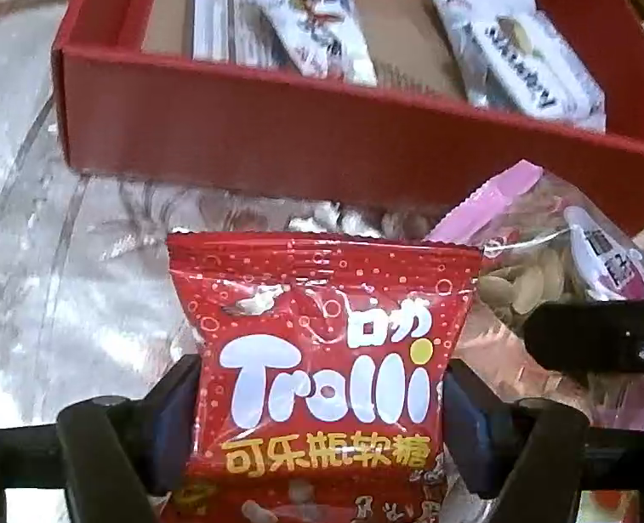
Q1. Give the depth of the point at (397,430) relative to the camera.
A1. 13.3 centimetres

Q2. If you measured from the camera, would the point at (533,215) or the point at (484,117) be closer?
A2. the point at (533,215)

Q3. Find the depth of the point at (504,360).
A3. 16.3 centimetres

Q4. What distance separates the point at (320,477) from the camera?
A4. 12.8 centimetres

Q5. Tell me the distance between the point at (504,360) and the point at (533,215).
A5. 4.5 centimetres

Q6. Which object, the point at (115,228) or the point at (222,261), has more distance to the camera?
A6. the point at (115,228)

